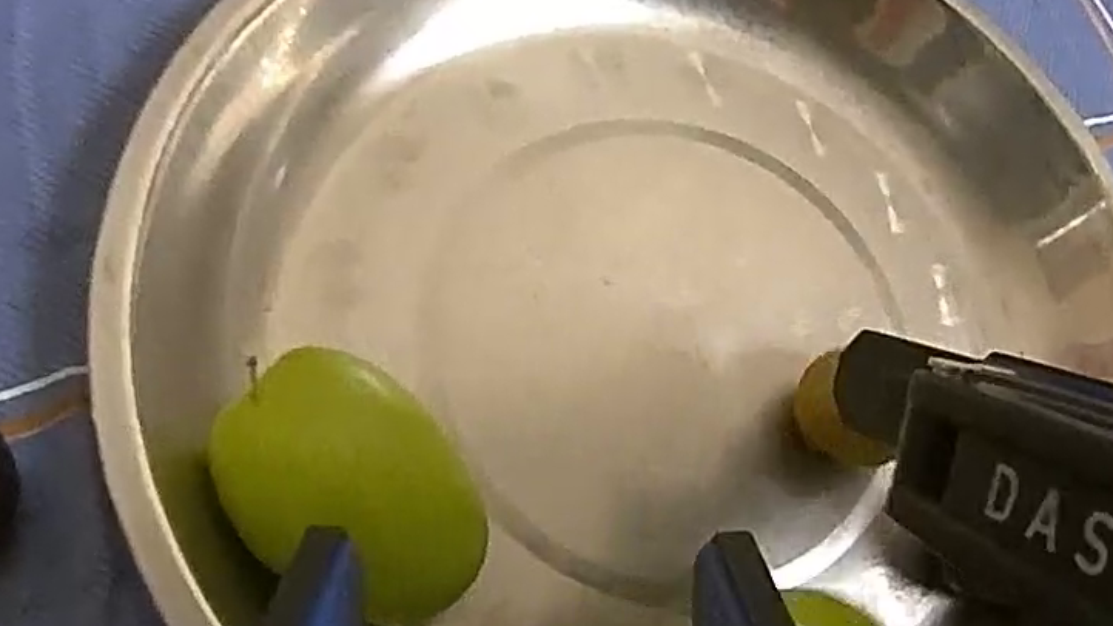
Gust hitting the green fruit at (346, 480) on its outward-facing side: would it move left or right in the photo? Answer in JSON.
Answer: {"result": "right"}
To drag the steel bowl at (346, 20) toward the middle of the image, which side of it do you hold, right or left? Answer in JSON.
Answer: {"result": "right"}
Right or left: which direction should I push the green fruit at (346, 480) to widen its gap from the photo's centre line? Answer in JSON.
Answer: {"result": "left"}
